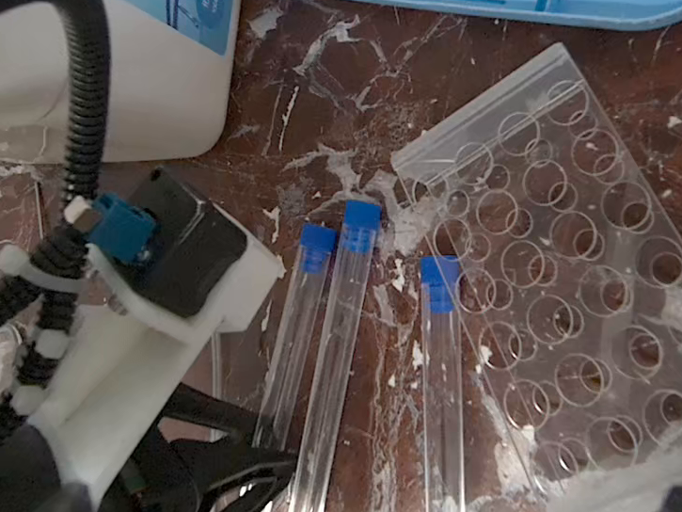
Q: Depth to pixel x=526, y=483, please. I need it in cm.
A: 24cm
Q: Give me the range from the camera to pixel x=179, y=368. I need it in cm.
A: 21cm
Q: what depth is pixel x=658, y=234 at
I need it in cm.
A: 22cm
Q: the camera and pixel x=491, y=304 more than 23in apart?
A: No
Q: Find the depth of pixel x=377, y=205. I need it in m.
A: 0.28m
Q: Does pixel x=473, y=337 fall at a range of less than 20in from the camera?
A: Yes
